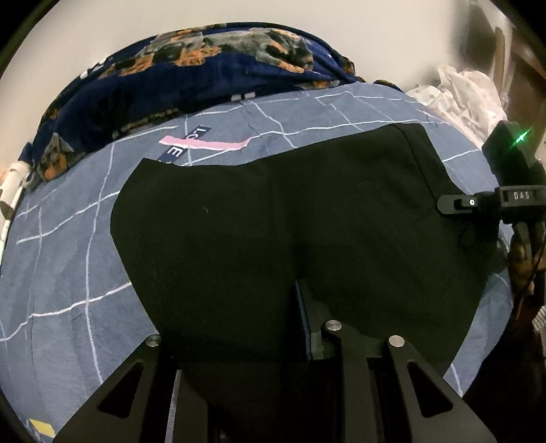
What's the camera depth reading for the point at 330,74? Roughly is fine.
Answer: 0.37 metres
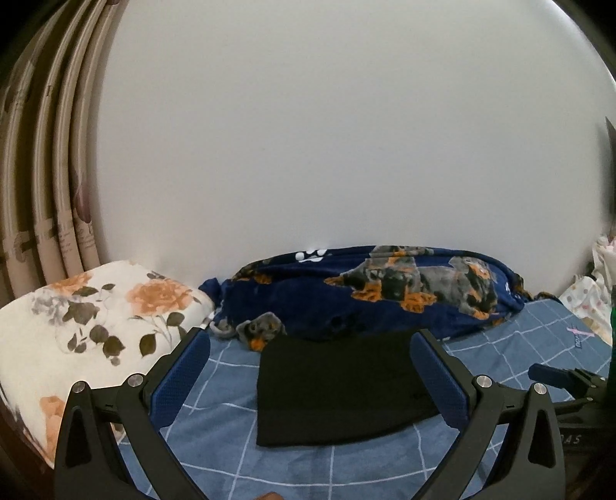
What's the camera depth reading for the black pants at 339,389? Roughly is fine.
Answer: 0.32 metres
